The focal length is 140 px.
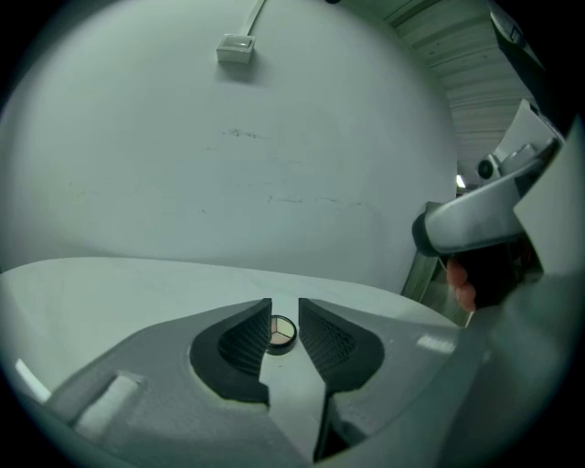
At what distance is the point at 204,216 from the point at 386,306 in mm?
418

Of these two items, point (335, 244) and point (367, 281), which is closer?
point (335, 244)

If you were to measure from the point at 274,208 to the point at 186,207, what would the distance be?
0.20 m

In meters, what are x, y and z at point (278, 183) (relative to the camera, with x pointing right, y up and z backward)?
(-0.035, 0.116, -0.317)

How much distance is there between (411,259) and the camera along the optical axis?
67.0 centimetres

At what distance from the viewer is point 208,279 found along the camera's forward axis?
246 mm

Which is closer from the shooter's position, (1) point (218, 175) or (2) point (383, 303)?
(2) point (383, 303)

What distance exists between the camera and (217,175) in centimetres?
26.6

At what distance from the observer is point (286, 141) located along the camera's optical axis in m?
0.30

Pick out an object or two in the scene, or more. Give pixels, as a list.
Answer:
- compact (281, 333)

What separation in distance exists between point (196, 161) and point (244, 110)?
0.528 feet

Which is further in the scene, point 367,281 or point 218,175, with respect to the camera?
point 367,281

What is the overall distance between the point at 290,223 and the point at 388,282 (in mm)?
629

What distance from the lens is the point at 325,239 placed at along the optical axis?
0.40 meters

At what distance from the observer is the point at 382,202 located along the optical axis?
459 mm

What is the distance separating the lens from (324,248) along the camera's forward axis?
15.96 inches

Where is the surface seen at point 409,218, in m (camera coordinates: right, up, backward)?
(0.582, 0.065, -0.564)

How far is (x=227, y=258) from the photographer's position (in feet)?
1.03
